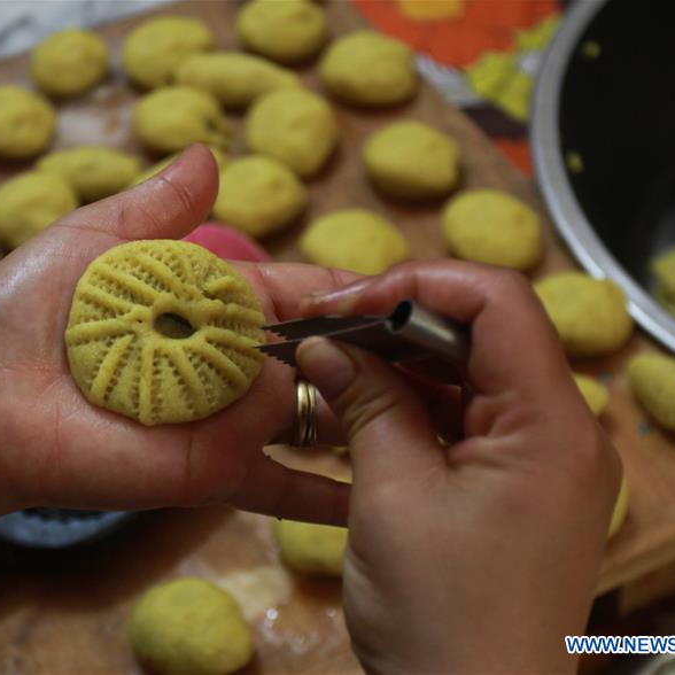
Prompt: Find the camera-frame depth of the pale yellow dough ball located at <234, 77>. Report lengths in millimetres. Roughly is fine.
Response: approximately 689 mm

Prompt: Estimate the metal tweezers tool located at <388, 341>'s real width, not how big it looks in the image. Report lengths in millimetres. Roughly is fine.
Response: approximately 17 mm

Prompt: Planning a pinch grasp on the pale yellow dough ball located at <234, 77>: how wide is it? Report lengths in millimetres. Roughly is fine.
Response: approximately 29 mm

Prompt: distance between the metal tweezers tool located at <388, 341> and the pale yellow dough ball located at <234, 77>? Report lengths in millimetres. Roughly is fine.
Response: approximately 334 mm

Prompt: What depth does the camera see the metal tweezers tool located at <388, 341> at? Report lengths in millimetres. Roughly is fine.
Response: approximately 386 mm

